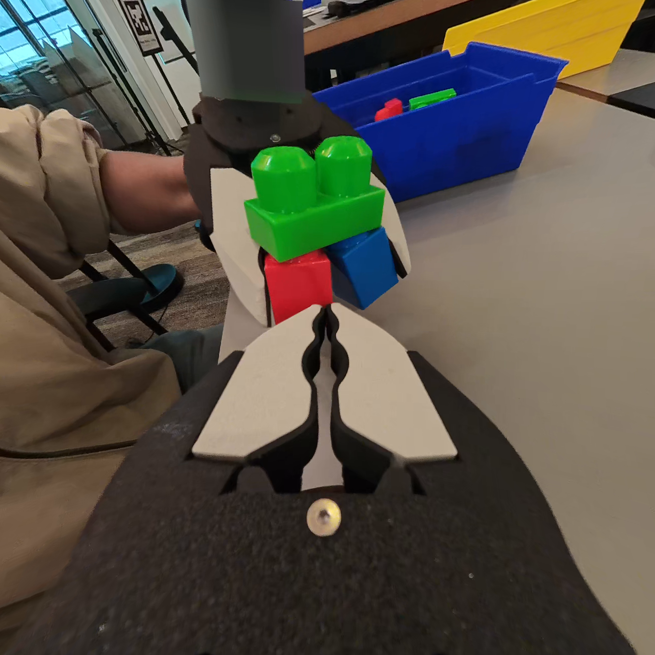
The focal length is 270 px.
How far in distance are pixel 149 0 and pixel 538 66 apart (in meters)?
5.282

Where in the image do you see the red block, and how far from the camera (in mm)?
(297,283), 136 mm

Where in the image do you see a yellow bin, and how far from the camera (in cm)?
(553, 32), 44.7 cm

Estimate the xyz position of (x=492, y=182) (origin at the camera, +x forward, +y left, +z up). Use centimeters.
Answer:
(35.5, -21.3, 18.8)

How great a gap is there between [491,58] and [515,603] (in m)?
0.557

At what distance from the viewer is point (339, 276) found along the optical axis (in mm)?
161

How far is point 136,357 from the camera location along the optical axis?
385 millimetres

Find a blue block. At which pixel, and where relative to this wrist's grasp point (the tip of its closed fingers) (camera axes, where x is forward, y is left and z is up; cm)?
[365, 269], offset (1.0, -2.2, 2.3)

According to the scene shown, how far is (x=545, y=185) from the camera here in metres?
0.327

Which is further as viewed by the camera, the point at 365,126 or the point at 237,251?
the point at 365,126

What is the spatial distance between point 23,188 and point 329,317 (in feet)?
1.202

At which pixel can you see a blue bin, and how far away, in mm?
(461, 148), 327 mm

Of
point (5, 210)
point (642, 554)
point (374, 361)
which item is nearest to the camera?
point (374, 361)

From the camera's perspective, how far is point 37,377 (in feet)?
0.873

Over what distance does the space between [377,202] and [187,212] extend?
26.6cm

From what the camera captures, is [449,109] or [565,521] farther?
[449,109]

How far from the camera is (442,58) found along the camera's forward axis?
413 mm

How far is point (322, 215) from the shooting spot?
0.403ft

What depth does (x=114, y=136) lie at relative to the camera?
3440 millimetres

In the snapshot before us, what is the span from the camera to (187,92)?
3848 mm

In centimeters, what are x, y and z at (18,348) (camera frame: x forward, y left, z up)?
(25.9, 29.1, -1.9)
